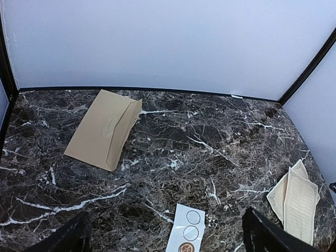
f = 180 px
* **pre-approach gripper alignment for the small white sticker card @ [186, 231]:** right 42 mm and down 225 mm
* **left or right from the gripper to the tan-brown envelope @ [102, 131]:** left
* **fingertips to the small white sticker card @ [186, 231] along approach axis:** 138 mm
* **the tan-brown envelope @ [102, 131] ahead of fingertips along the approach axis:** 296 mm
